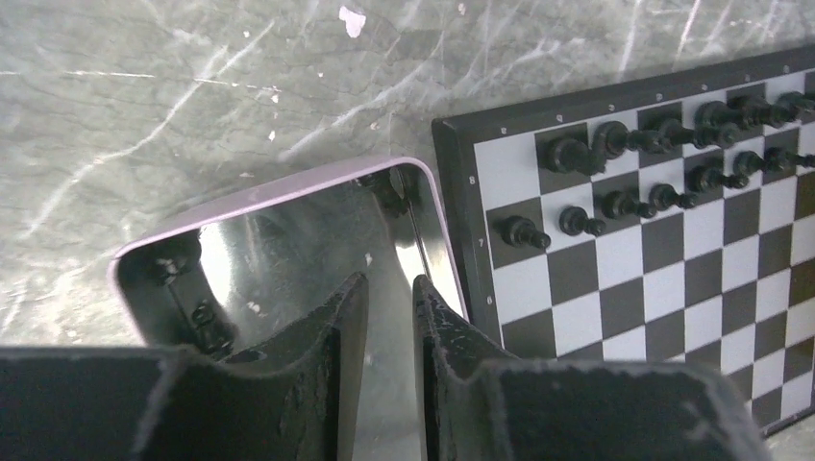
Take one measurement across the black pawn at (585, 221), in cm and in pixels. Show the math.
Actual size ≈ 2.2 cm
Edges: (559, 221), (603, 221)
Apparent size = 603 - 559 = 44 px
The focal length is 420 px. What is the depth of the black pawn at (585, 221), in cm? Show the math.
Depth = focal length × actual size / apparent size = 420 × 2.2 / 44 = 21.0 cm
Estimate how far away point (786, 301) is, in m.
0.289
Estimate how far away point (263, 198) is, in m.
0.145
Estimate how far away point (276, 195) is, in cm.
14.5
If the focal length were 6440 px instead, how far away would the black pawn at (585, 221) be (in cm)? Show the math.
Depth = focal length × actual size / apparent size = 6440 × 2.2 / 44 = 322.0 cm
